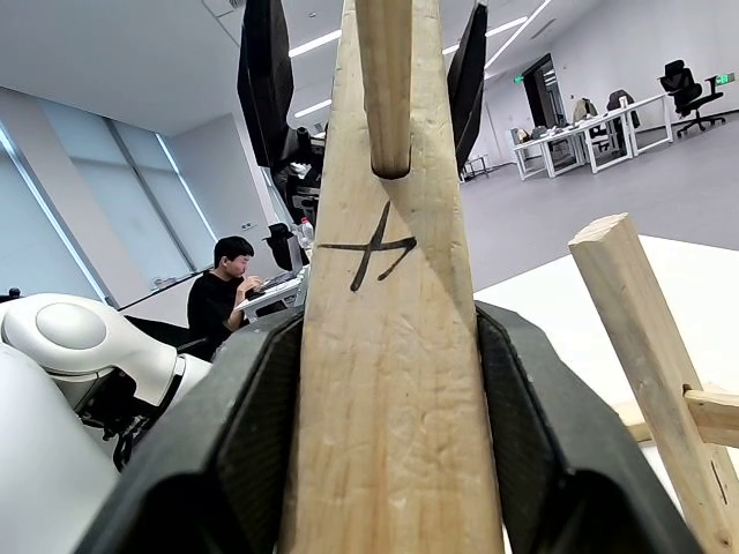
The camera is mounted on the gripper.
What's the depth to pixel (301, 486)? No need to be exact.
3 inches.

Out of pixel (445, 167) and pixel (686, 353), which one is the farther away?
Pixel (686, 353).

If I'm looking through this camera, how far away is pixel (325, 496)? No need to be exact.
3 inches.

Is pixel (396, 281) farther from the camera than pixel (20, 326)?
Nope.

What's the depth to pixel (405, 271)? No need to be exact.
3 inches.

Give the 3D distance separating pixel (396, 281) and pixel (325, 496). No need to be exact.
2 inches.

